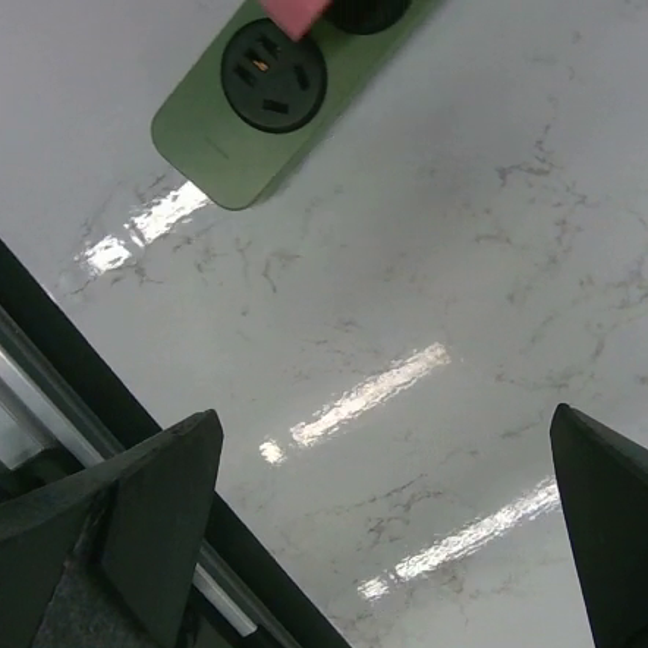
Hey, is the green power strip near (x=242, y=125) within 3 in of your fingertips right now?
no
